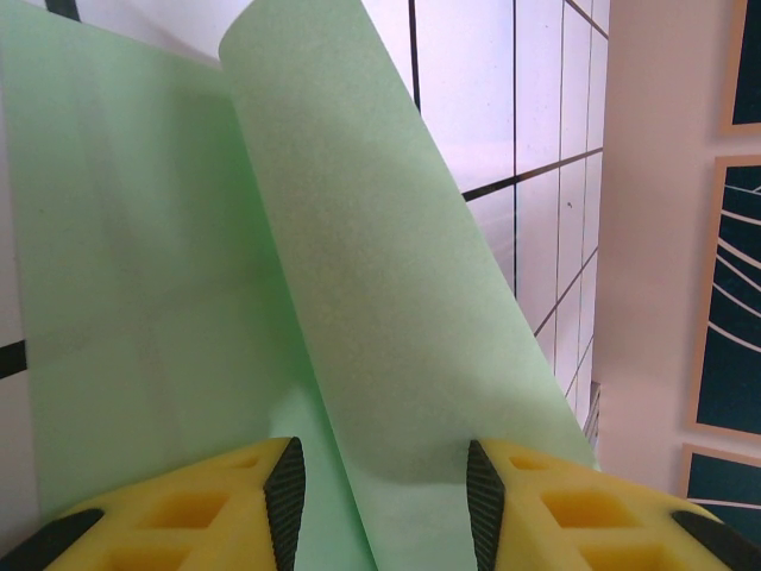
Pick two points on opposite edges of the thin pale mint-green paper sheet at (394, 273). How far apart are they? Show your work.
True size ≈ 3.7 cm
Endpoints: (295, 307), (485, 244)
Size in pixels = √((485 − 295)² + (307 − 244)²) = 200 px
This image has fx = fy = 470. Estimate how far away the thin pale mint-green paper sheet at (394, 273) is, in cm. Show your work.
Depth = focal length × true size / size in pixels = 470 × 3.7 / 200 = 8.7 cm
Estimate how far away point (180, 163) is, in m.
0.079
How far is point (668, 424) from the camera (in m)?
0.595
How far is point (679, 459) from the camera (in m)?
0.602
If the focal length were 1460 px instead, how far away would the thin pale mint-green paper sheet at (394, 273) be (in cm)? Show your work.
Depth = focal length × true size / size in pixels = 1460 × 3.7 / 200 = 27.0 cm
